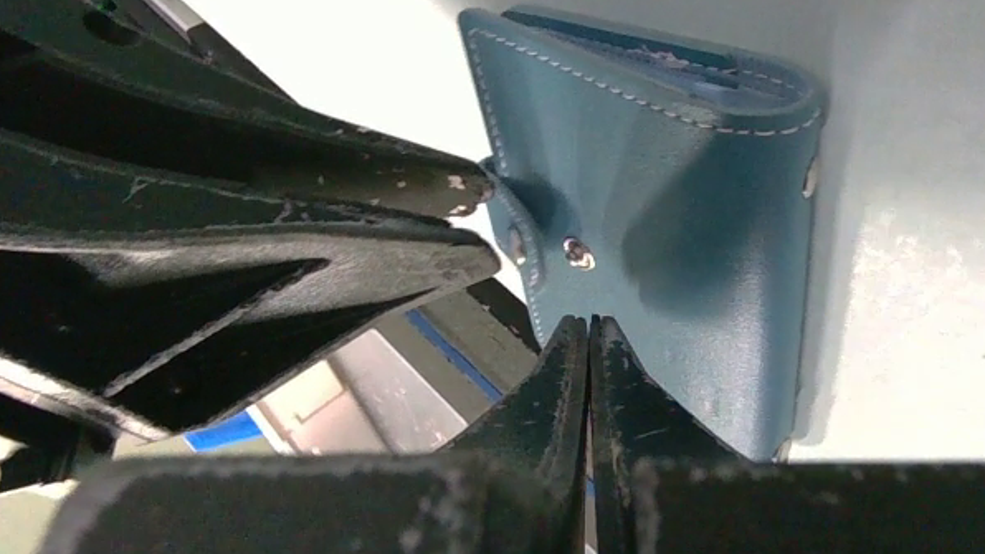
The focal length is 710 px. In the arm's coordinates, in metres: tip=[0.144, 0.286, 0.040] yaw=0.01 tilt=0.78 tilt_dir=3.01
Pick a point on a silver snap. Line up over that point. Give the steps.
Silver snap: pixel (579, 255)
Going straight down, the gripper lands at: (625, 299)
Error right in the picture ≈ -0.014 m
Error up in the picture ≈ 0.003 m
Picture right, in the arm's axes = (cos(yaw), sin(yaw)) = (cos(0.01), sin(0.01)) = (1.000, 0.010)
Picture up, in the arm's axes = (-sin(yaw), cos(yaw)) = (-0.010, 1.000)
Move = error right × picture right + error up × picture up = -0.014 × (1.000, 0.010) + 0.003 × (-0.010, 1.000) = (-0.014, 0.003) m
New position = tip + move = (0.144, 0.286) + (-0.014, 0.003) = (0.130, 0.289) m
Distance to move = √((-0.014)² + 0.003²) = 0.014 m
Lined up before the move (within 0.02 m)? 0.014 < 0.02, so yes
